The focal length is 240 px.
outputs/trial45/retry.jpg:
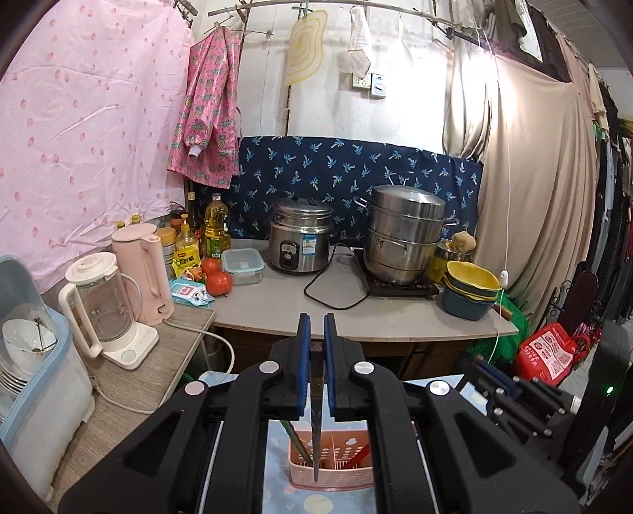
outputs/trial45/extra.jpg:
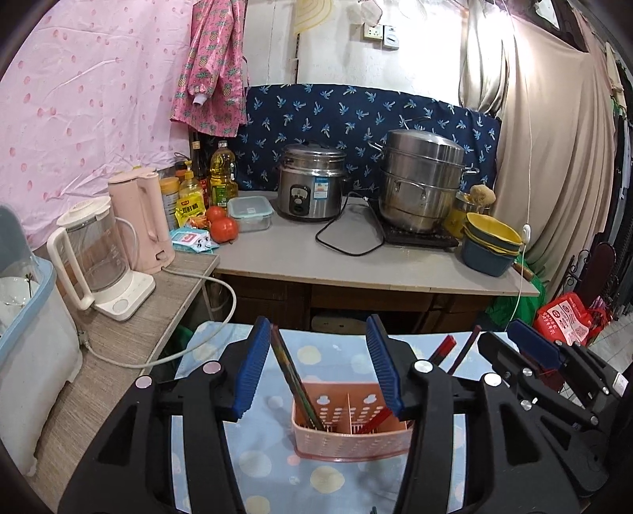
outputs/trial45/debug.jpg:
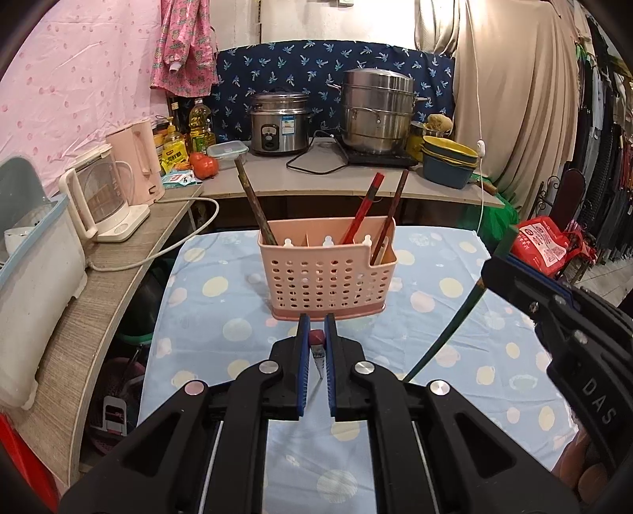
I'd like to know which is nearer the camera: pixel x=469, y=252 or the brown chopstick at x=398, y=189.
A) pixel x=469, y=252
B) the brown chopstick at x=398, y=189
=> B
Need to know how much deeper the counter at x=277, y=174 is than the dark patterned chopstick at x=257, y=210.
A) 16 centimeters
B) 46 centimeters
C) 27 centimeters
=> B
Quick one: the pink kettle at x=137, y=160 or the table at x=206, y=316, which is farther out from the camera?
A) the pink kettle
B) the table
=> A
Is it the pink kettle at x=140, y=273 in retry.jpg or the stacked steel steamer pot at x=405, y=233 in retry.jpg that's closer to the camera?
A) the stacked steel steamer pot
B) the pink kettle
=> B
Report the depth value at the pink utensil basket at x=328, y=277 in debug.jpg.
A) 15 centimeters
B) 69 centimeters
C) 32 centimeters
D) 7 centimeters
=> C
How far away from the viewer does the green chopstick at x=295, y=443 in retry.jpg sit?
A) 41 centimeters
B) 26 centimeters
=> B
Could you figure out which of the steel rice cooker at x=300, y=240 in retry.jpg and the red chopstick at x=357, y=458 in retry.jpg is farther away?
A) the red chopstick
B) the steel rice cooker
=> B
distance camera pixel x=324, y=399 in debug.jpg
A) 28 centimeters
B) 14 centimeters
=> A
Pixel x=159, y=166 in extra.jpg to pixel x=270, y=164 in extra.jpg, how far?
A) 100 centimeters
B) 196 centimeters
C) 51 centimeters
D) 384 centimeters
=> C
